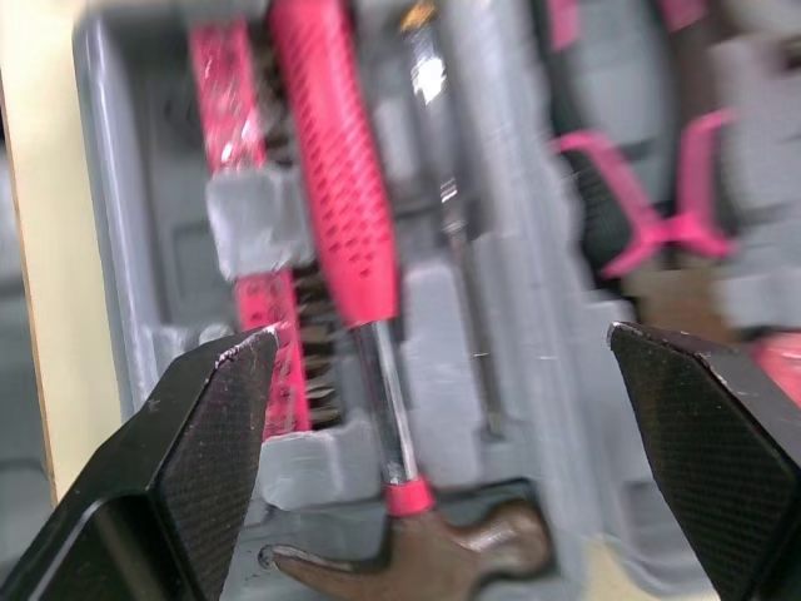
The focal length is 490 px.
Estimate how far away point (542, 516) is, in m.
0.139
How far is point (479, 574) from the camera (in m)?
0.137
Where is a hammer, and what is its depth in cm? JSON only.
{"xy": [441, 562], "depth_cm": 13.6}
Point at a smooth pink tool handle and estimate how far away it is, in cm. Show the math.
Location: (313, 38)
Edge pixels: (302, 166), (375, 150)
Size in the image = √((375 - 302)² + (166 - 150)²) = 75 px
Actual size ≈ 2.3 cm
Distance from the camera = focal length × actual size / size in the image = 490 × 2.3 / 75 = 15.0 cm
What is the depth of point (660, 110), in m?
0.153
